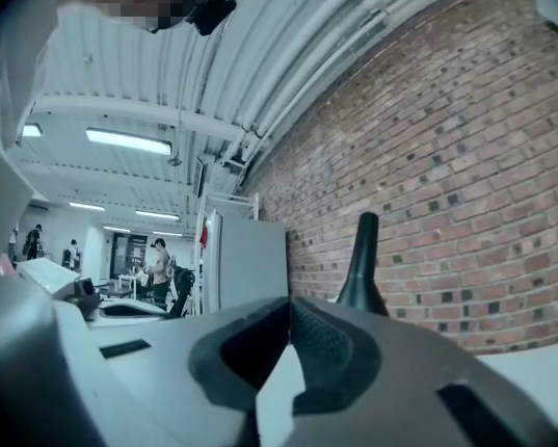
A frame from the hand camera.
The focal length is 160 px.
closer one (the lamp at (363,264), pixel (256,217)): lamp at (363,264)
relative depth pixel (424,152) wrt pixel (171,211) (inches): -143
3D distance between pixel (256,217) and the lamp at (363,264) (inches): 60
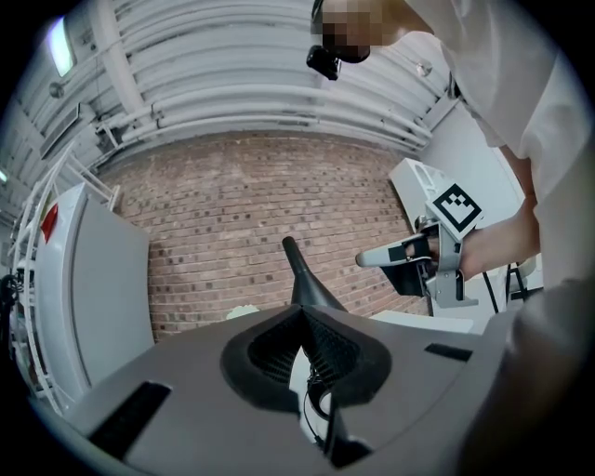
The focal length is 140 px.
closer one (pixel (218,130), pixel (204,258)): pixel (204,258)
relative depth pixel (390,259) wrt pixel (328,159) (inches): -40
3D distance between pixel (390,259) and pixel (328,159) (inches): 51
